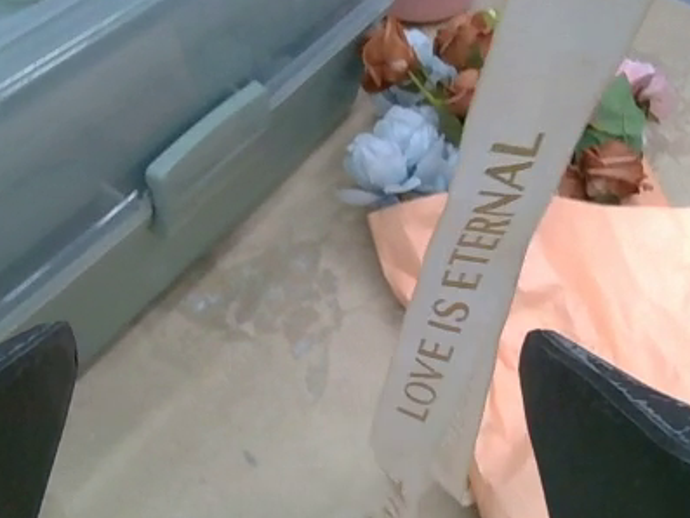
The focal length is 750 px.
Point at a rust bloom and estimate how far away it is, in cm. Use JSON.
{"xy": [386, 53], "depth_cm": 50.9}
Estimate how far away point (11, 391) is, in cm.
11.8
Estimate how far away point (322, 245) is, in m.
0.520
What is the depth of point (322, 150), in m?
0.576
